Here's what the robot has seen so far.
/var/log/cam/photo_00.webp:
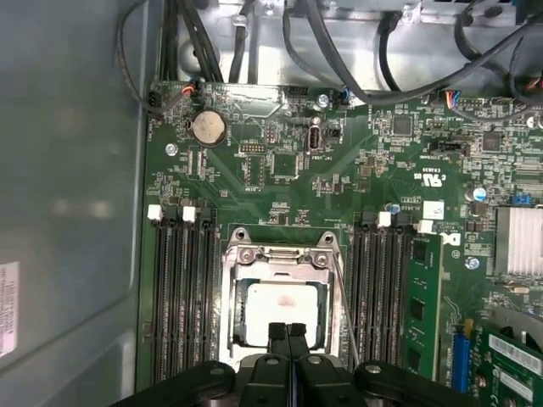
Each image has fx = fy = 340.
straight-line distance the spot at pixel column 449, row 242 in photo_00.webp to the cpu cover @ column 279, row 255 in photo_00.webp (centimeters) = 10.9
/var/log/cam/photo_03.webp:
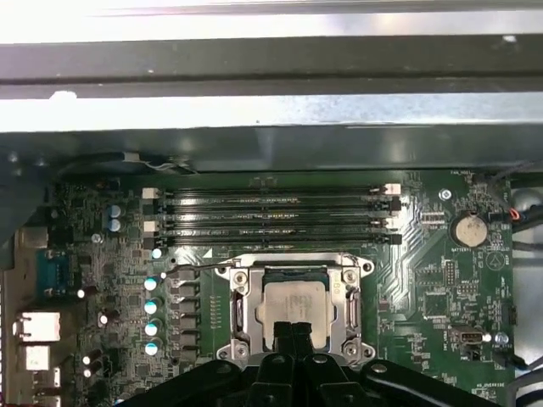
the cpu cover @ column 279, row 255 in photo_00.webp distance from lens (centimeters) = 20.7
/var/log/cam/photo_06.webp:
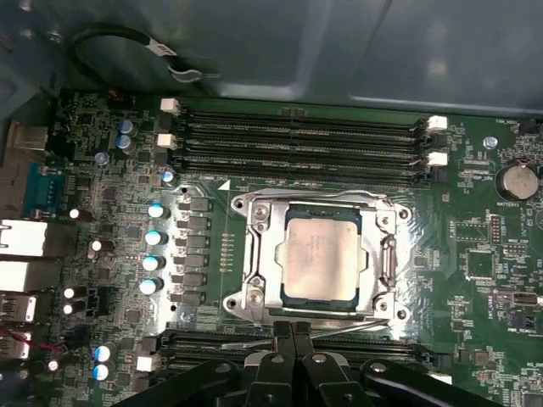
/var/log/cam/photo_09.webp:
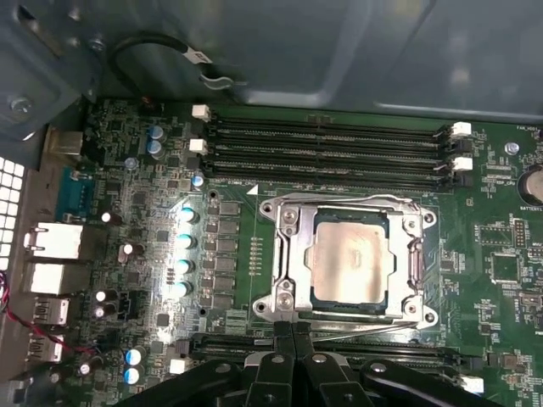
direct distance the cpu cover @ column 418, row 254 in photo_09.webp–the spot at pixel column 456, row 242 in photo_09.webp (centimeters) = 2.8
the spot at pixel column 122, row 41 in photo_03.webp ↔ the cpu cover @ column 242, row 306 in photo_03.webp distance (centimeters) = 17.3
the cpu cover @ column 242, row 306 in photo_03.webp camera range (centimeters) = 21.2
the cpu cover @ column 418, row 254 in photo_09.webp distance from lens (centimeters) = 18.6
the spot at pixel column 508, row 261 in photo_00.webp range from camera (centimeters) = 20.2
